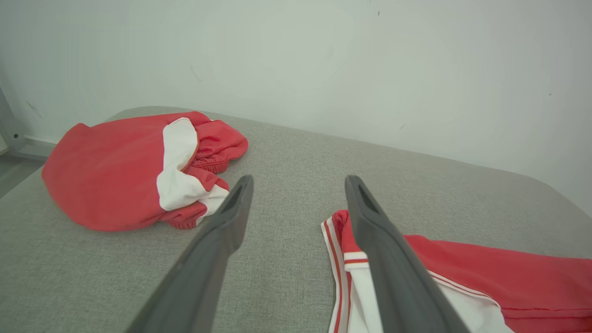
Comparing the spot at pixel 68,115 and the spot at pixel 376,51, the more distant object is the spot at pixel 68,115.
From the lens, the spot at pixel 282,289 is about 20.3 cm away.
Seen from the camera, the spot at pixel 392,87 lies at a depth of 57.0 cm.
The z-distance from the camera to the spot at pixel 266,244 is 23.0 cm.
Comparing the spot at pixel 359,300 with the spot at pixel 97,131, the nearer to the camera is the spot at pixel 359,300.
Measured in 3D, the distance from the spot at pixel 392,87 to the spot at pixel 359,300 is 52.2 cm.
